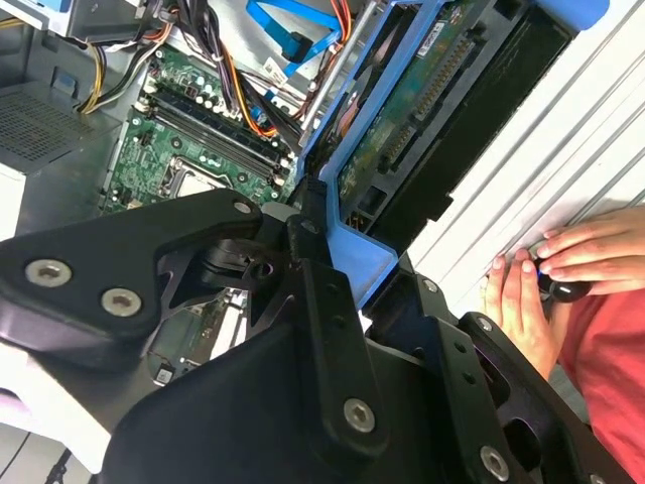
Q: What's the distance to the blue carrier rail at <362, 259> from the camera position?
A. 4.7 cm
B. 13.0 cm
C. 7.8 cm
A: B
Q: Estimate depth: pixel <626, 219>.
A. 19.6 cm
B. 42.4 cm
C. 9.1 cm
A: B
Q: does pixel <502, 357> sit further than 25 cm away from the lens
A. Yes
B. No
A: B
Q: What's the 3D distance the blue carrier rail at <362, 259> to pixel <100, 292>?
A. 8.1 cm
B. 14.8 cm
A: A
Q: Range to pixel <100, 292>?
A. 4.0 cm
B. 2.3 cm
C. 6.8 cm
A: C
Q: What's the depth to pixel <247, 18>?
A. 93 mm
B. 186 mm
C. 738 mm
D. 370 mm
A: D
